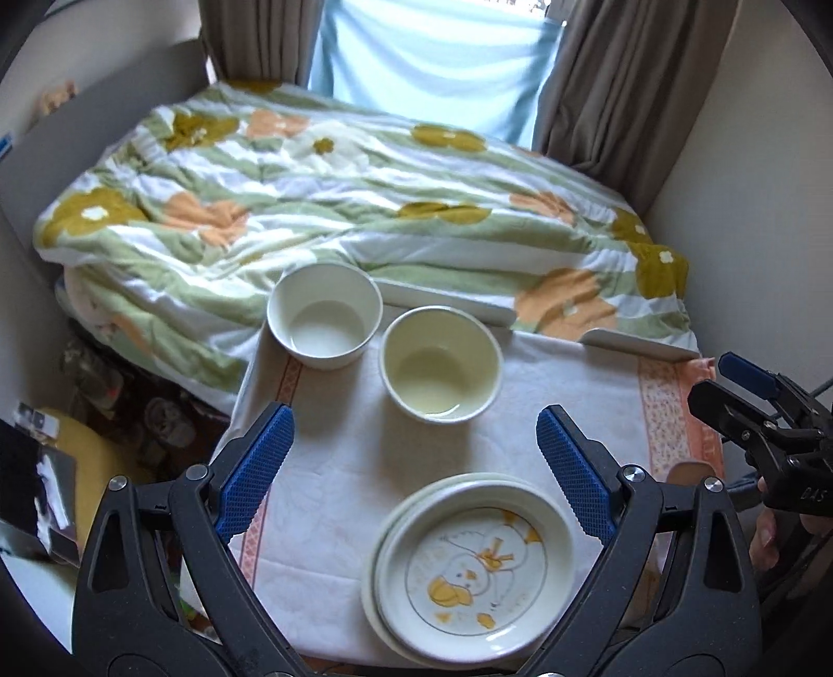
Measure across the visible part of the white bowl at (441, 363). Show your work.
Physical span ≈ 11.6 cm
Opposite edges: (440, 306), (440, 423)
Apparent span = 423 − 306 = 117 px
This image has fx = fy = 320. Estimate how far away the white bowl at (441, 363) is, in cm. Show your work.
Distance from the camera = focal length × physical span / apparent span = 320 × 11.6 / 117 = 31.7 cm
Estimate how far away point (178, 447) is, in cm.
79.0
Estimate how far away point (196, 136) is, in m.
0.733
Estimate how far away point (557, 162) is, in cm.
112.7
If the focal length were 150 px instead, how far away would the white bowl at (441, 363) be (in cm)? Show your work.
Distance from the camera = focal length × physical span / apparent span = 150 × 11.6 / 117 = 14.9 cm
